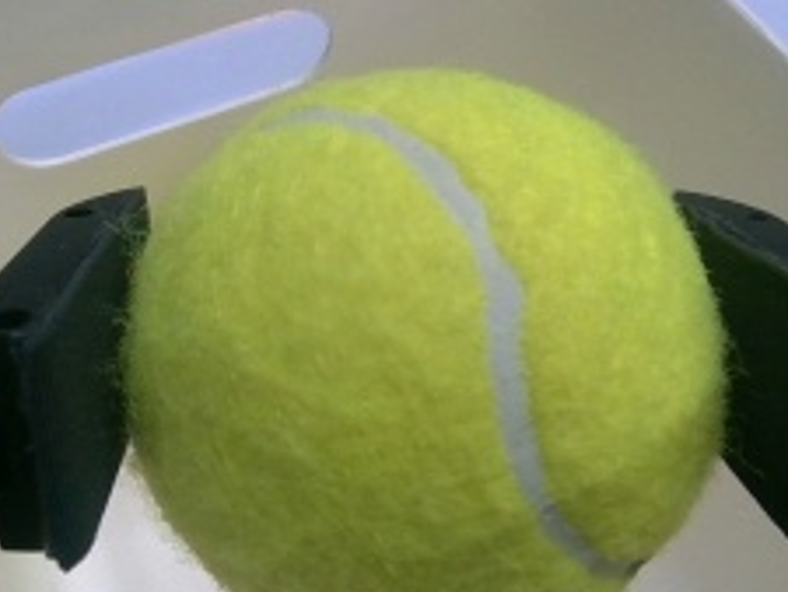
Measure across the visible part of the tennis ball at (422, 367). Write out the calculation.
Real span ≈ 6.9 cm
Endpoints: (127, 367), (723, 367)
Span in the image = 723 - 127 = 596 px
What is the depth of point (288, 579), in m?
0.080
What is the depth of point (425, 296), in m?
0.074
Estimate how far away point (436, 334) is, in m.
0.073
